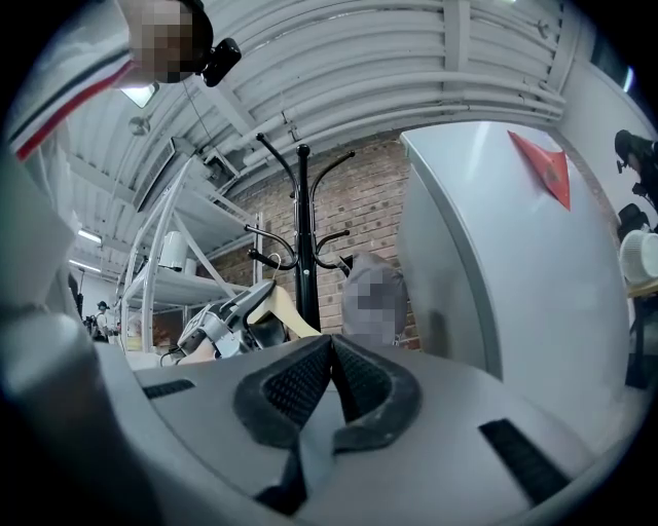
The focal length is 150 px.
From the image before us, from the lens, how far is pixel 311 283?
0.356 m

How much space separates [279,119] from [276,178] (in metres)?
0.530

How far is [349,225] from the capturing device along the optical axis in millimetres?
917

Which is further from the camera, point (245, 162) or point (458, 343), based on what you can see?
point (245, 162)

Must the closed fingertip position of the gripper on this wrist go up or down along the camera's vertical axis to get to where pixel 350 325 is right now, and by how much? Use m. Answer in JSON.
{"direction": "down", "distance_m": 0.053}

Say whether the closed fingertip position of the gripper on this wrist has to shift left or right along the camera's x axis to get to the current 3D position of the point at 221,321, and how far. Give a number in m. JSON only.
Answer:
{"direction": "left", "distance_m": 0.144}

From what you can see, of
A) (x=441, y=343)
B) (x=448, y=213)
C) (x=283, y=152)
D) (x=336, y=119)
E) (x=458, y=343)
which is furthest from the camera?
(x=283, y=152)

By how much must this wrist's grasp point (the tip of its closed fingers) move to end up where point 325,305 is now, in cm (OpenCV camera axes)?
(-2.0, 19.8, 73.1)

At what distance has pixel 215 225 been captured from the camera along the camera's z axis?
893 mm

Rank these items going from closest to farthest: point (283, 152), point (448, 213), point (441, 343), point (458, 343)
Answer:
point (448, 213) → point (458, 343) → point (441, 343) → point (283, 152)

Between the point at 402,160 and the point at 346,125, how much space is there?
1.616 ft

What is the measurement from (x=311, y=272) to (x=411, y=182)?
317mm

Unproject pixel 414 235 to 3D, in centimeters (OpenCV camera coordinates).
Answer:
(23.7, -6.9, 40.2)

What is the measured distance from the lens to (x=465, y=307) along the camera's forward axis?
200 millimetres

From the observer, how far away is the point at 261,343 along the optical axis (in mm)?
217

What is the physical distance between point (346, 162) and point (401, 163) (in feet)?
1.316

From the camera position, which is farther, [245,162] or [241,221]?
[245,162]

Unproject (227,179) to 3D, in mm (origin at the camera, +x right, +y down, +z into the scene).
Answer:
(-1174, -929, 1470)

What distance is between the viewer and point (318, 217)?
3.309 feet

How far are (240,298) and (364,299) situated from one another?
0.203 meters

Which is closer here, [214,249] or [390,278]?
[390,278]

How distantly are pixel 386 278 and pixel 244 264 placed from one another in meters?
1.156

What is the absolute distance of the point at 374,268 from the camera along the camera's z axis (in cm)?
25.9

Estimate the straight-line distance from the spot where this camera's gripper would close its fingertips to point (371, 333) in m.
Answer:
0.160

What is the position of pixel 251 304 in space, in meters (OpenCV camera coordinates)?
(-0.125, 0.071, 0.226)

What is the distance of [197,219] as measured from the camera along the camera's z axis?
788 mm

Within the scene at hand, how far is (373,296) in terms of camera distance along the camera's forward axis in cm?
25.0
